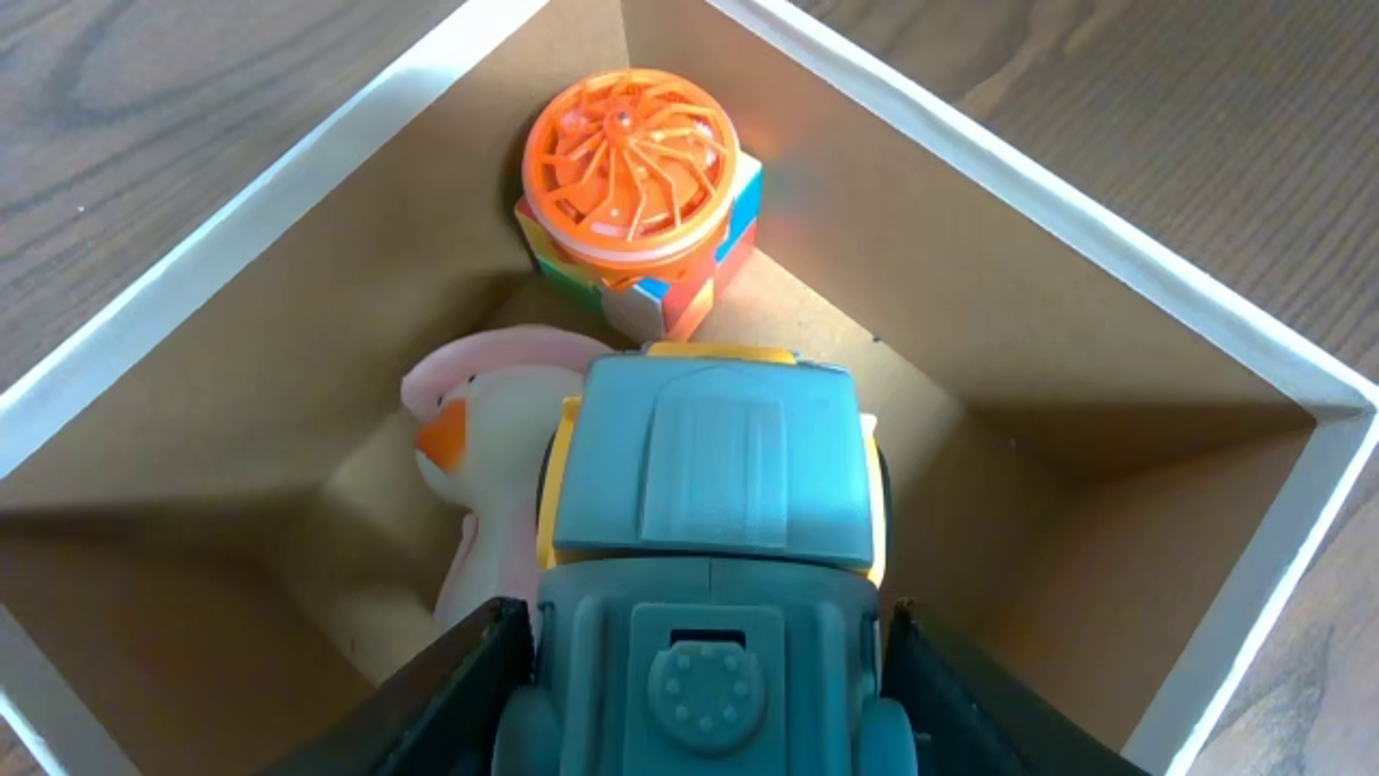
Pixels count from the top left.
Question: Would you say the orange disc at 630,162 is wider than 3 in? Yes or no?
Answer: No.

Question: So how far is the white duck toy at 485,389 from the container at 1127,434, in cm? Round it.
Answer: About 15 cm.

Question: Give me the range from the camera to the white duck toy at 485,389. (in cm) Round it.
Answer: About 16 cm.

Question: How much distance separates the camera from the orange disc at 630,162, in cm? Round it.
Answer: About 16 cm.

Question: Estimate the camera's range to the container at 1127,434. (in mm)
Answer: About 168 mm.

